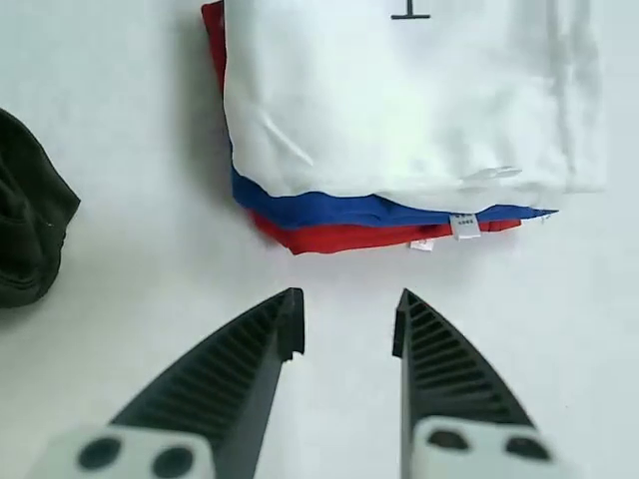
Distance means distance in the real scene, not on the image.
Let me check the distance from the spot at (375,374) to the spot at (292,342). 120 mm
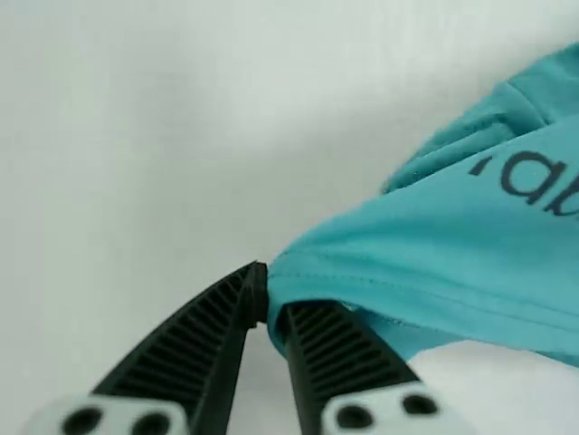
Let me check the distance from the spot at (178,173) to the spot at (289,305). 170 mm
